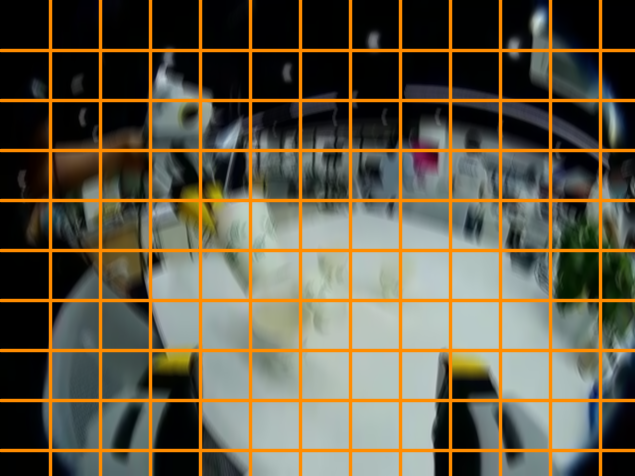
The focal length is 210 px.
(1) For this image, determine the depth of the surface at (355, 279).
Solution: About 492 mm
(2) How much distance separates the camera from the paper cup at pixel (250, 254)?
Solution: About 184 mm
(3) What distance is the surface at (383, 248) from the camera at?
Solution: About 684 mm
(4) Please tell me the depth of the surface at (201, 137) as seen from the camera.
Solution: About 203 mm
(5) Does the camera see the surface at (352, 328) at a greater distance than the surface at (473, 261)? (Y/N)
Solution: N
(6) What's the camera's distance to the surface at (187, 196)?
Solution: About 166 mm
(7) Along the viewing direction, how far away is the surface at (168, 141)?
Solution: About 167 mm
